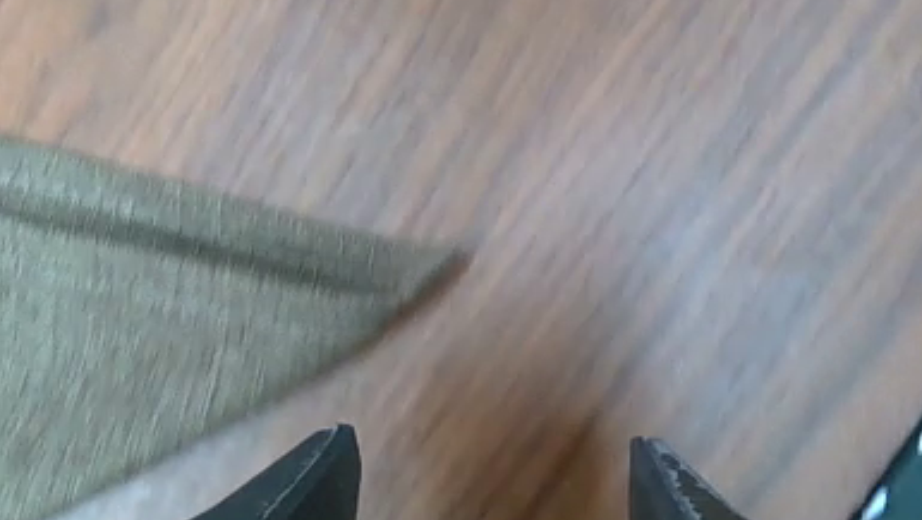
If the jaws kept going straight ahead, would they pass within 4 centimetres of the cloth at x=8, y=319? Answer: Nope.
